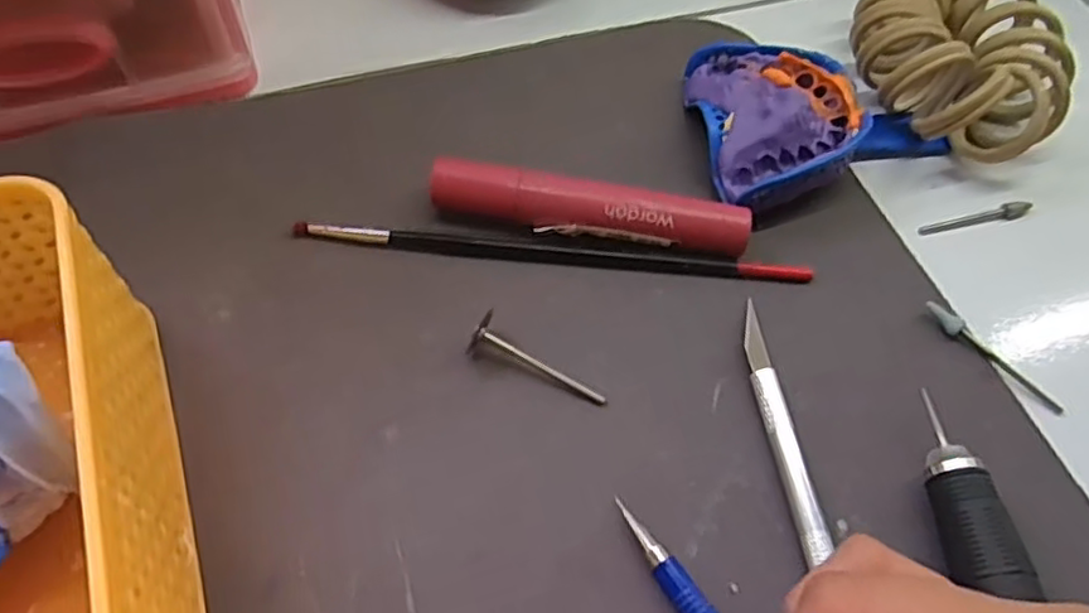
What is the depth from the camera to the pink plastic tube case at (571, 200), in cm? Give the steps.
Opposite edges: (429, 182), (750, 235)
True size across the line of sight ~ 11.0 cm
Size in pixels = sqrt((750 - 429)**2 + (235 - 182)**2) = 325 px
Focal length ~ 760 px
Depth = focal length * true size / size in pixels = 760 * 11.0 / 325 = 25.7 cm
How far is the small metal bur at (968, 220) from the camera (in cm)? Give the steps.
Opposite edges: (917, 230), (1032, 207)
True size across the line of sight ~ 4.3 cm
Size in pixels = sqrt((1032 - 917)**2 + (230 - 207)**2) = 117 px
Depth = focal length * true size / size in pixels = 760 * 4.3 / 117 = 27.9 cm
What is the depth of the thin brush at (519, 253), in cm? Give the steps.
Opposite edges: (290, 229), (813, 276)
True size across the line of sight ~ 17.6 cm
Size in pixels = sqrt((813 - 290)**2 + (276 - 229)**2) = 525 px
Depth = focal length * true size / size in pixels = 760 * 17.6 / 525 = 25.5 cm
